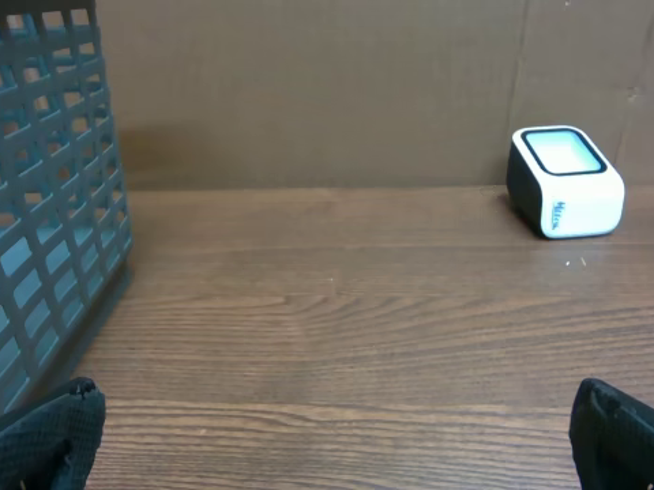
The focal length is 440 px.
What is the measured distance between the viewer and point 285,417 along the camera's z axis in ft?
0.964

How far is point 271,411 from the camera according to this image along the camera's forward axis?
11.77 inches

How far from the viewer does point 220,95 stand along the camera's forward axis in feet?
1.968

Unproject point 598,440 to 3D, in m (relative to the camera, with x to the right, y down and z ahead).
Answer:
(0.046, 0.033, 0.074)

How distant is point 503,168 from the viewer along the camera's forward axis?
600 millimetres

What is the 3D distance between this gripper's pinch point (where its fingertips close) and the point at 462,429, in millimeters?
219

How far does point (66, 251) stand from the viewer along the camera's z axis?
315 mm

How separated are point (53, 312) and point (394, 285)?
10.80 inches

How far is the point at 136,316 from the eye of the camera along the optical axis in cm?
39.5

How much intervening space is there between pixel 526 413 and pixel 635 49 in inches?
18.47

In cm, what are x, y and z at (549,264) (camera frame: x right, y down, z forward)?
(22.1, 2.0, 43.4)

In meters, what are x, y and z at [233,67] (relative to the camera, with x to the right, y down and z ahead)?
(-0.122, -0.232, 0.579)

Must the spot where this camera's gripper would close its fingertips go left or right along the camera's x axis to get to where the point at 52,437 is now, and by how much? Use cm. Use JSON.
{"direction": "left", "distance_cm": 4.8}

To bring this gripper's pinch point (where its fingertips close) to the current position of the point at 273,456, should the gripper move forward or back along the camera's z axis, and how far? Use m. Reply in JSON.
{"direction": "forward", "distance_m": 0.174}

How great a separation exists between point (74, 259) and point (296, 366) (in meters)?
0.178

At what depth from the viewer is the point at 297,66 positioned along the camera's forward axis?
0.568 meters

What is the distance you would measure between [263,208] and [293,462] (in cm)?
36.3

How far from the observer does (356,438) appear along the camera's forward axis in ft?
0.908

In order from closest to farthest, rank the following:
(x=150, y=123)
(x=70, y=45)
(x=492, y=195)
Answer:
(x=70, y=45)
(x=492, y=195)
(x=150, y=123)

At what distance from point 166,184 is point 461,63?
450 mm

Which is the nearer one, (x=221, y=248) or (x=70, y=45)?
(x=70, y=45)

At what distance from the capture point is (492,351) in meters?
0.336

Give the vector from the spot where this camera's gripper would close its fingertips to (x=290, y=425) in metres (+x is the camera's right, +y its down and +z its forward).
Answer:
(-0.024, 0.084, 0.193)

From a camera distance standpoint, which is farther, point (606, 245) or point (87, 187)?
point (606, 245)

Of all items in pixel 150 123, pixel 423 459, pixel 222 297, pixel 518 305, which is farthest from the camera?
pixel 150 123

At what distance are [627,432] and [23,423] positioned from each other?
98 mm

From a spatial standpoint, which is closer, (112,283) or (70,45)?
(70,45)
